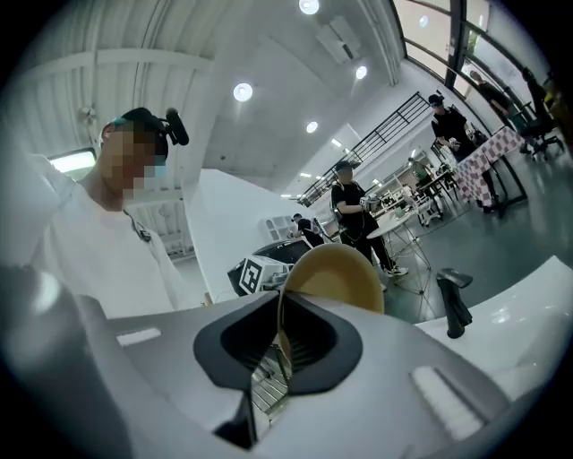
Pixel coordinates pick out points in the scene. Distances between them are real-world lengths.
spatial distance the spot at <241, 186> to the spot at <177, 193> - 1.7m
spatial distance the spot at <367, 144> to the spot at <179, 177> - 6.5m
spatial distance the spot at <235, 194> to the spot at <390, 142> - 5.4m
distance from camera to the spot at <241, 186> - 3.4m
